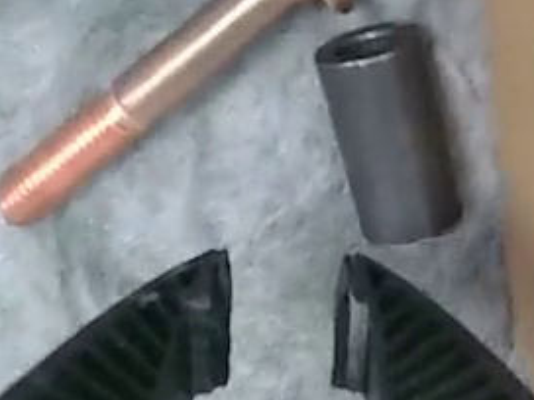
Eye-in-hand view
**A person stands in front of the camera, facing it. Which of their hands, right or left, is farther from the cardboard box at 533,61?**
right

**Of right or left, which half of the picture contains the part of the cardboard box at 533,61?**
right

